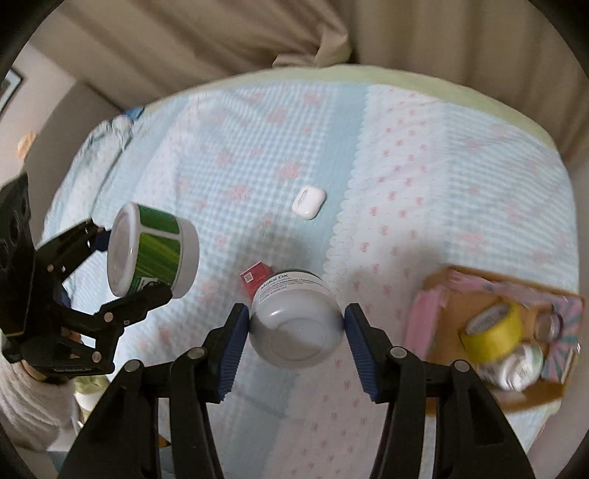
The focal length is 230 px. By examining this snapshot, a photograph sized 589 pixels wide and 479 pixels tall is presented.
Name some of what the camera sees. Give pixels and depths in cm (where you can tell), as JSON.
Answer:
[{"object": "white earbud case", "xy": [308, 202], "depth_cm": 36.1}, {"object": "checked bedspread", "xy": [423, 184], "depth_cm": 32.4}, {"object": "yellow tape roll", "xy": [491, 332]}, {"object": "black lid", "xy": [297, 271]}, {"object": "small red box", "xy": [255, 277], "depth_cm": 33.4}]

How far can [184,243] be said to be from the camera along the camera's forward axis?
134 millimetres

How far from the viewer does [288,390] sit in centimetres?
31.1

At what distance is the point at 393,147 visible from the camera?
0.355 meters

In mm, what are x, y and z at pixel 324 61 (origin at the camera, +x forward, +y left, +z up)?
(451, -81, 519)

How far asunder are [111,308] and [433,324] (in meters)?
0.278

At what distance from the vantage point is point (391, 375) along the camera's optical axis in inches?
2.40

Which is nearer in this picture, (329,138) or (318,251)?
(318,251)

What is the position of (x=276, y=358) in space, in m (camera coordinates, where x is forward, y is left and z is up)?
(0.108, 0.010, -0.055)

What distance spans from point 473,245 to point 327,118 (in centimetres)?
37.0

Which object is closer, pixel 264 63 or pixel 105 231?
pixel 105 231

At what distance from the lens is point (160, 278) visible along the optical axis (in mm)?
124

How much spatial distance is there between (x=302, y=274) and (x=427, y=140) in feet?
1.298

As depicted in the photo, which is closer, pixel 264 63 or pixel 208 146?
pixel 208 146

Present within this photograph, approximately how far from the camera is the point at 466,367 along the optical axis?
52 mm

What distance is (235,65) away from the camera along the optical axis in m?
0.606

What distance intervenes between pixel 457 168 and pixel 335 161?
0.232 m

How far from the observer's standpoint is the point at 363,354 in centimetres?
7.7
